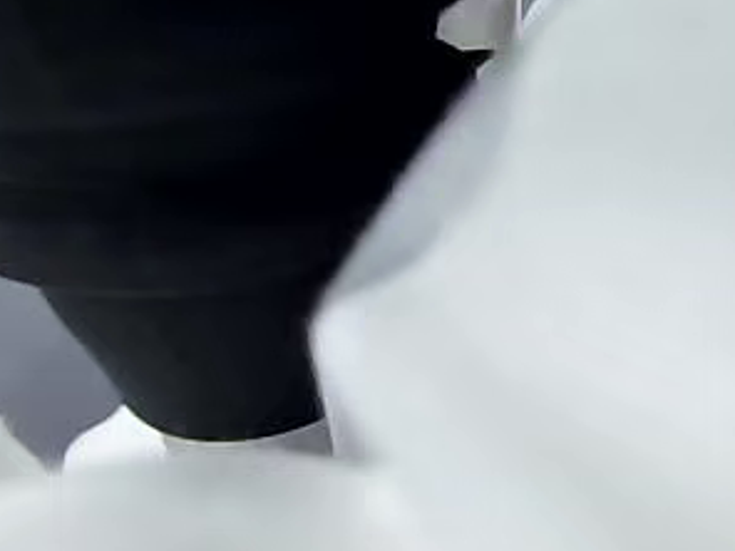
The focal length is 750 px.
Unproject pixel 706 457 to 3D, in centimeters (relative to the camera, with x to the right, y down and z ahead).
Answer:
(3.6, 1.9, 7.4)

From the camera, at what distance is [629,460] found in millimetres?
80

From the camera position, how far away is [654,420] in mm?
79

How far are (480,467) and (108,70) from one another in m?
0.069

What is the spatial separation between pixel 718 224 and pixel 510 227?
1.09 inches

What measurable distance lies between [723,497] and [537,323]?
31mm

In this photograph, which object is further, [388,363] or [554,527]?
[388,363]

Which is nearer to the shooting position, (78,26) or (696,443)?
(696,443)

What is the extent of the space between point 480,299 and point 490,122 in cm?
2.5

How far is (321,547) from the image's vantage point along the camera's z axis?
0.368 feet

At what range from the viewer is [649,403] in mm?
79

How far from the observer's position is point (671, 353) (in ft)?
0.260

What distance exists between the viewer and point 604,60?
93mm

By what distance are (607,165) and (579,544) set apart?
46 millimetres

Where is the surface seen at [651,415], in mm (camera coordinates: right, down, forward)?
(31, 16, 79)

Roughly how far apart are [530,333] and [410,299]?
20 millimetres

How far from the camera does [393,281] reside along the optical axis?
0.359 ft

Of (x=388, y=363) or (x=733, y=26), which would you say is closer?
(x=733, y=26)

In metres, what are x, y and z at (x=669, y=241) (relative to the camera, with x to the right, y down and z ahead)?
(0.035, -0.004, 0.083)

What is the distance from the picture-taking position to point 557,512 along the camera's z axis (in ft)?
0.283

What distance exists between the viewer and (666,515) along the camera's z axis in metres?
0.077
